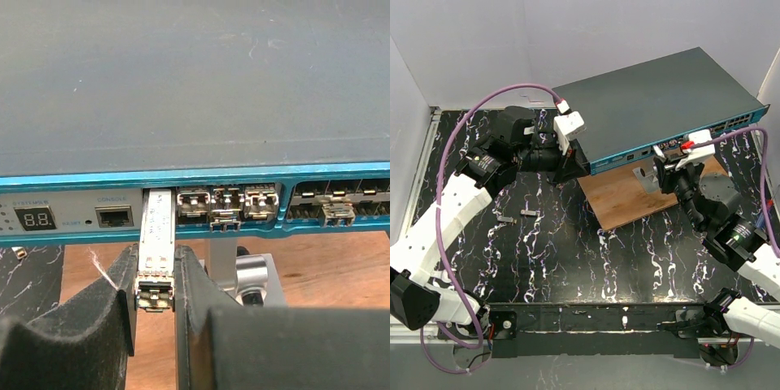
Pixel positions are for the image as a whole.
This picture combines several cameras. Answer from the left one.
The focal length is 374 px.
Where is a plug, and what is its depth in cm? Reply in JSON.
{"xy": [158, 245], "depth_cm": 13.5}
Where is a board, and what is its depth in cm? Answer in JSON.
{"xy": [337, 275], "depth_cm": 47.2}
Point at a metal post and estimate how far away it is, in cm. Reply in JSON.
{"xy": [238, 276], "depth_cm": 39.5}
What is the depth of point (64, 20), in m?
0.27
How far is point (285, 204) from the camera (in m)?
0.17
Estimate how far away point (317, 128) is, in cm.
17.2
